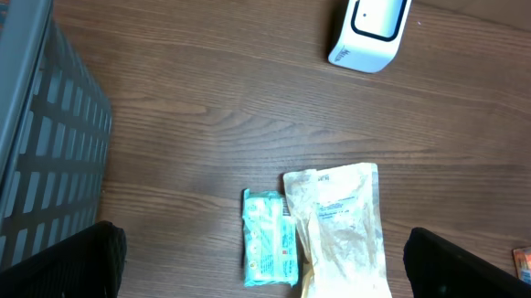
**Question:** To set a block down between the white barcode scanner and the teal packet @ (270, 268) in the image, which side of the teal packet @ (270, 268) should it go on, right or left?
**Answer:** right

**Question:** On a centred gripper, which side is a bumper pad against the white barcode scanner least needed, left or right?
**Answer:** left

